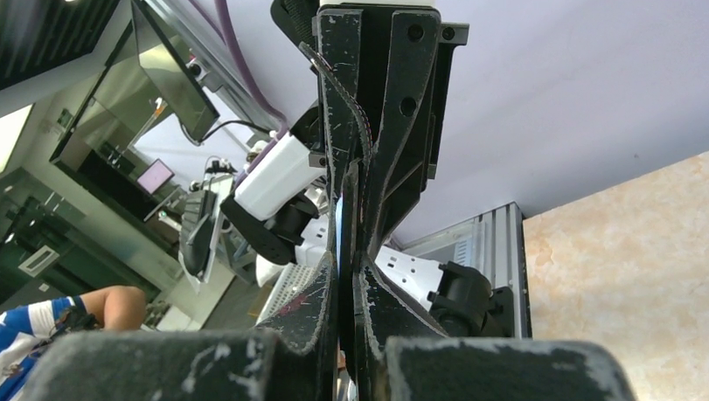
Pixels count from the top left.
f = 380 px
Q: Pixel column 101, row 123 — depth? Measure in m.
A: Maybe 4.36 m.
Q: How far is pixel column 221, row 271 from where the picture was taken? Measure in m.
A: I'd estimate 4.64 m.
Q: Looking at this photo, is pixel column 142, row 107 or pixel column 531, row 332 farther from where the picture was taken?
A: Farther: pixel column 142, row 107
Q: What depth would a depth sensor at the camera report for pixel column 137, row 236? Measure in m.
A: Estimated at 4.98 m.
